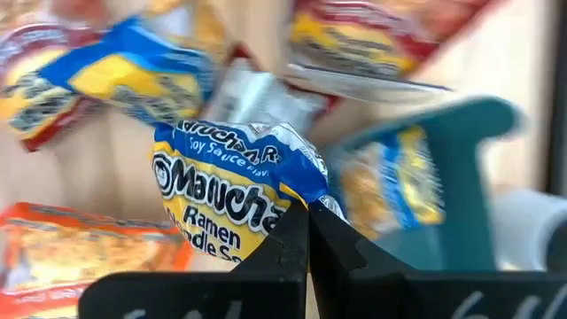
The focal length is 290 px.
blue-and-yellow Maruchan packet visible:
yes
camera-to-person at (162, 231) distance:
not in the image
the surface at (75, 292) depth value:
20.6 cm
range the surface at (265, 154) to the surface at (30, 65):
20.5 cm
